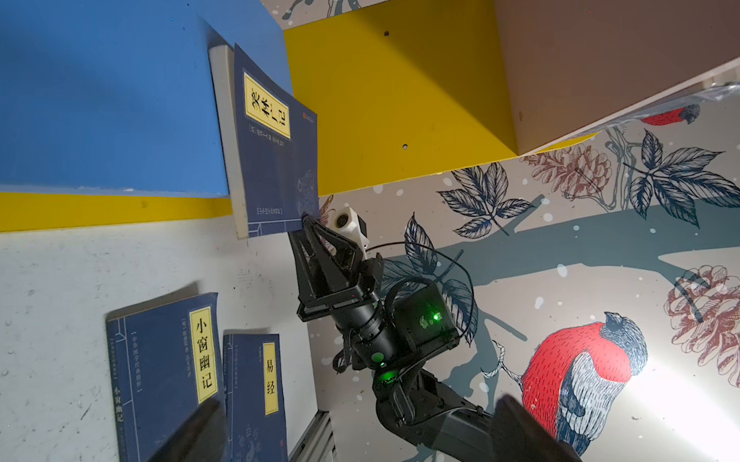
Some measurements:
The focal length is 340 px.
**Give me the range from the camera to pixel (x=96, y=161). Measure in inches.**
5.6 inches

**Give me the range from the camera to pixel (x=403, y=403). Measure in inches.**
15.9 inches

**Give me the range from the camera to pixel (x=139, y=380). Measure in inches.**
11.9 inches

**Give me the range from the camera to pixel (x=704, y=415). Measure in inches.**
26.6 inches

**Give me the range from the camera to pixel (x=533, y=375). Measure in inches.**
28.5 inches

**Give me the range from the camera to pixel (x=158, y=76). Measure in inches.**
7.3 inches

